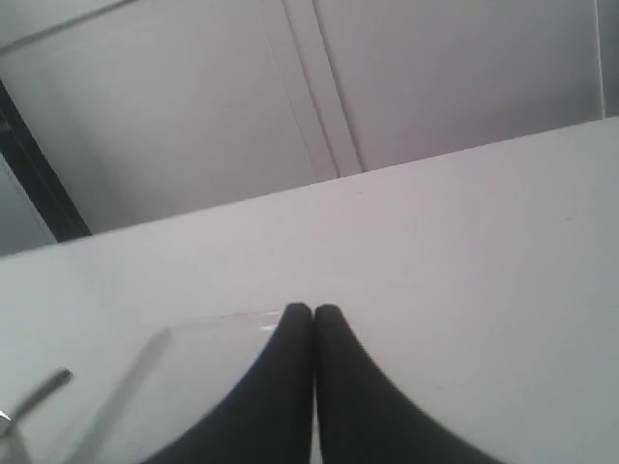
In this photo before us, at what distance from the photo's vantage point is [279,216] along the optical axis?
0.71 m

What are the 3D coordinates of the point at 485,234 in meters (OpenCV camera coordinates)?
(0.179, 0.023, 0.486)

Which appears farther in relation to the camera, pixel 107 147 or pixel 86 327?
pixel 107 147

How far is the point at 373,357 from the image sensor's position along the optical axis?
1.266 feet

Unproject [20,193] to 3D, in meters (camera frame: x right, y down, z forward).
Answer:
(-0.834, -0.051, 1.396)

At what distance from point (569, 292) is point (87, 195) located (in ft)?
4.42

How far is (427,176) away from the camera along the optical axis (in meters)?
0.66

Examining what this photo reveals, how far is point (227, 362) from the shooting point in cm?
44.7

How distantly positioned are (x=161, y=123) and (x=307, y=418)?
125.4 centimetres

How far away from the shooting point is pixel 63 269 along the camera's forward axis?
0.83 metres

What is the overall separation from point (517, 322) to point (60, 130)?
1.30 m

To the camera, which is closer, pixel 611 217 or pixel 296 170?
pixel 611 217

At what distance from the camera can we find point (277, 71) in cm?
112.1

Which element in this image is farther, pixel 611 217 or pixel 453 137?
pixel 453 137

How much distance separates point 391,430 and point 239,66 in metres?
1.15

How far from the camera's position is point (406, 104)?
1094 mm

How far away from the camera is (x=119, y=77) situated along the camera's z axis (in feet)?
3.96
